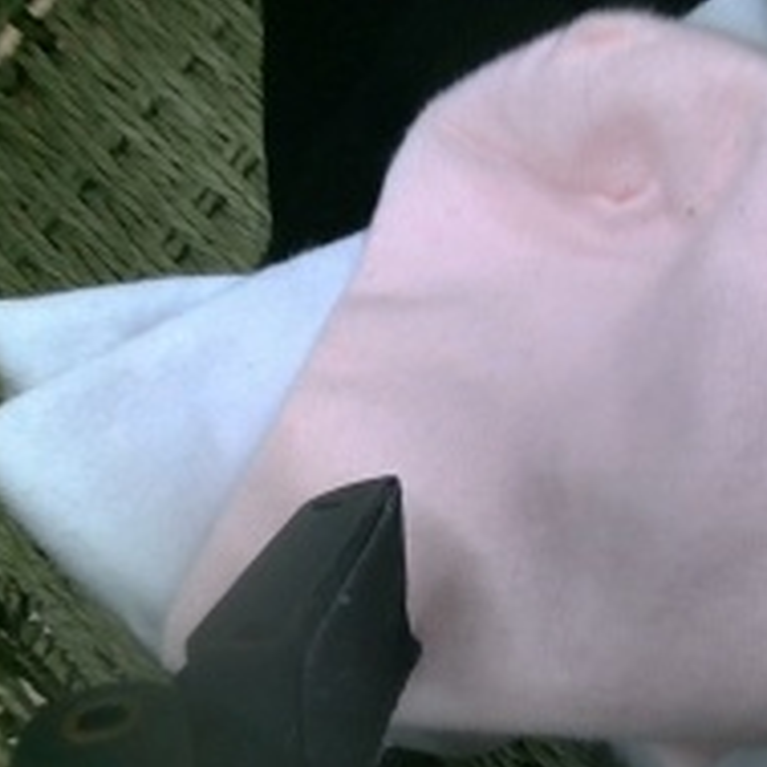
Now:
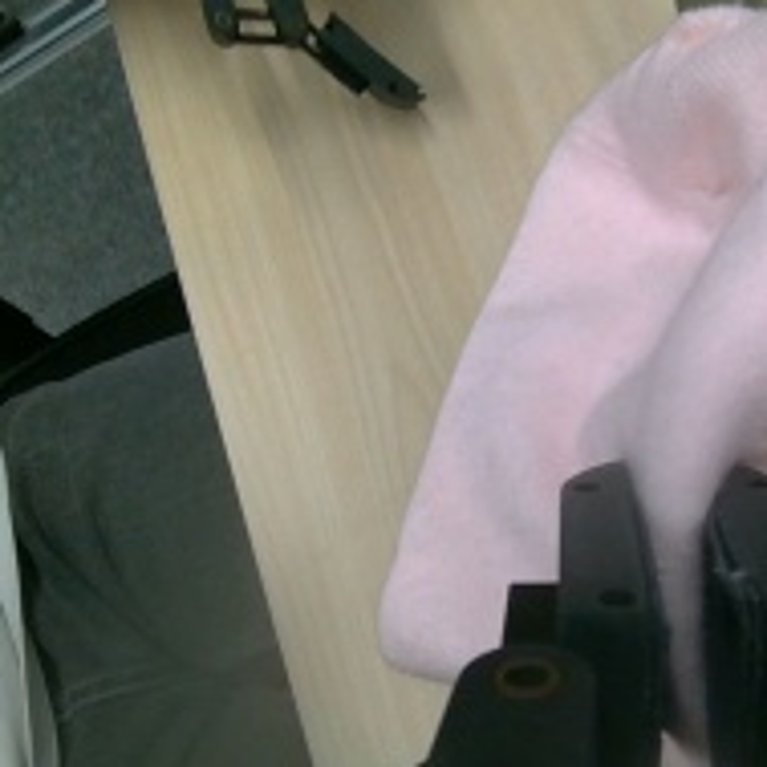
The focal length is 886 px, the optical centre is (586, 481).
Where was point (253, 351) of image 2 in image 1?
out of view
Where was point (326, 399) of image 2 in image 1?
out of view
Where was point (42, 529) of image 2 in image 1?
out of view
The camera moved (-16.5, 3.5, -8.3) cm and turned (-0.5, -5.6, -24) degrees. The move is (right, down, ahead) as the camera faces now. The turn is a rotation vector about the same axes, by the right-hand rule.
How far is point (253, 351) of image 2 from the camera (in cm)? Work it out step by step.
Same point in image 1: out of view, so can't triangulate
Depth ≈ 32.4 cm
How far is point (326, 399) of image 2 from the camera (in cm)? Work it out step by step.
Same point in image 1: out of view, so can't triangulate
Depth ≈ 31.4 cm
